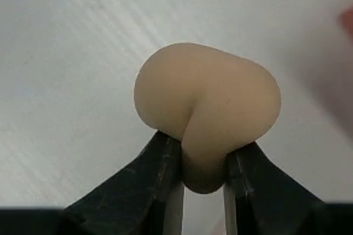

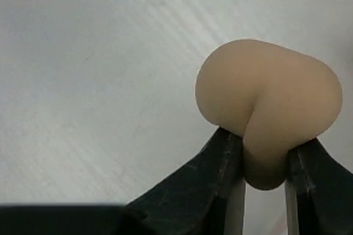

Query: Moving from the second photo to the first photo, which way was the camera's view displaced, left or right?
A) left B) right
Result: B)
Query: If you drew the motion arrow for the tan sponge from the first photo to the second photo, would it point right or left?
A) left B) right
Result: B)
